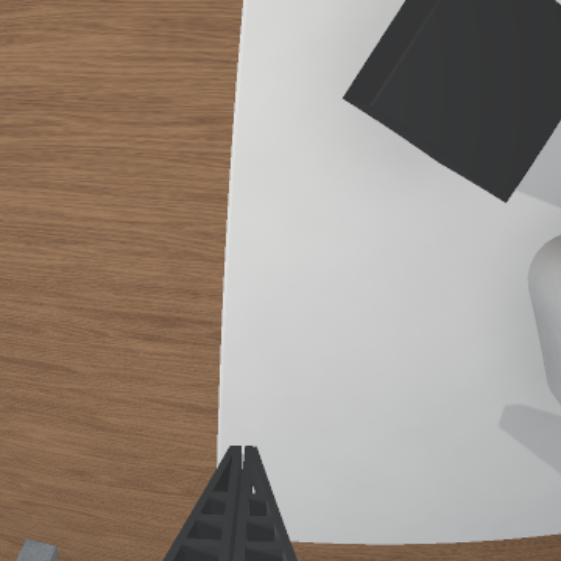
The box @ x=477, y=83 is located 13 cm from the end effector's fingertips.
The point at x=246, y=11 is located 18 cm from the end effector's fingertips.
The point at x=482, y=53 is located 14 cm from the end effector's fingertips.
